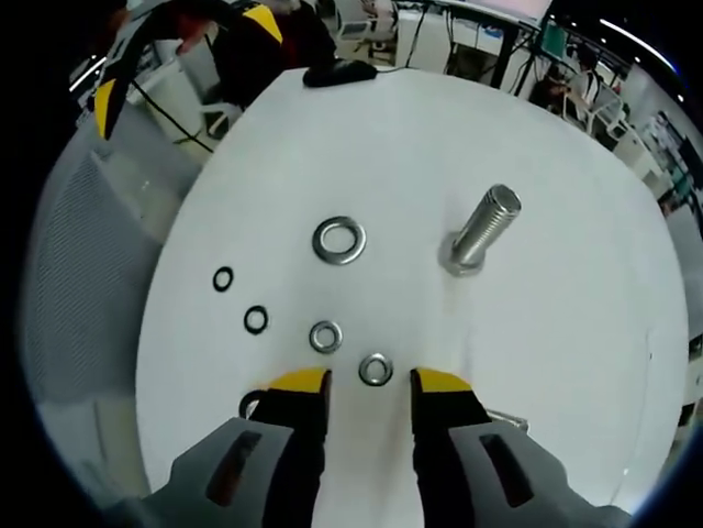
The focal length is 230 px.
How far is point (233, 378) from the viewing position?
0.118 metres

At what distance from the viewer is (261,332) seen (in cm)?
13.0

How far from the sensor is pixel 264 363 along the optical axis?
4.82 inches

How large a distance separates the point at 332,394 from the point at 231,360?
67 millimetres

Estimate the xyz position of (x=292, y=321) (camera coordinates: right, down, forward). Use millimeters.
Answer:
(-40, 31, 133)

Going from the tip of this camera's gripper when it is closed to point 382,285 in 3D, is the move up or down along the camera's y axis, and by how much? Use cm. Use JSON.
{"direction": "up", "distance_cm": 5.2}

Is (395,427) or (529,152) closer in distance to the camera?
(395,427)

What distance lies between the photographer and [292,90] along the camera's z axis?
251 millimetres

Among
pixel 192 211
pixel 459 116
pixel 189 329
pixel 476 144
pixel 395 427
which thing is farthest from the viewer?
pixel 459 116

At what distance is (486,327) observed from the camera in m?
0.129

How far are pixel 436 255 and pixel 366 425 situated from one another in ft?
0.371

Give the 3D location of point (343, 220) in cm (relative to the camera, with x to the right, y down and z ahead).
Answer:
(-1.1, -3.3, 15.8)

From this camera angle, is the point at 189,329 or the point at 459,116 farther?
the point at 459,116

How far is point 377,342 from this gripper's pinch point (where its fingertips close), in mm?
21

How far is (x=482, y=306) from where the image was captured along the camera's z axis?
5.27 inches

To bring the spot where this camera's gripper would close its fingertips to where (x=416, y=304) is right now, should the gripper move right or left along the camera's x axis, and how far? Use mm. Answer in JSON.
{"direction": "right", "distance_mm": 30}

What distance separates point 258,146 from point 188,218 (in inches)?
3.91

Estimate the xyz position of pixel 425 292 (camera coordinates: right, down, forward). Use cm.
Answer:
(4.0, 1.4, 13.9)

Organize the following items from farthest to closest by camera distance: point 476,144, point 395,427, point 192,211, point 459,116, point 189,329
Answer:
point 459,116 → point 476,144 → point 192,211 → point 189,329 → point 395,427

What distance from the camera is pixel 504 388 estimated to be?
0.112 m

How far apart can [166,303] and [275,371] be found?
11.0 centimetres

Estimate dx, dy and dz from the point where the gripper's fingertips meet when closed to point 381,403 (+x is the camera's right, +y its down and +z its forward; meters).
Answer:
(0.008, 0.012, -0.012)

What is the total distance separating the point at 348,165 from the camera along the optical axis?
7.11 inches

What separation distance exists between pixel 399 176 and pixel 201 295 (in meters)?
0.176

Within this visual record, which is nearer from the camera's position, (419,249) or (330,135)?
(419,249)

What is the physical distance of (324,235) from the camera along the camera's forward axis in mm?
154

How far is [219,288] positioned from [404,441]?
0.154 metres
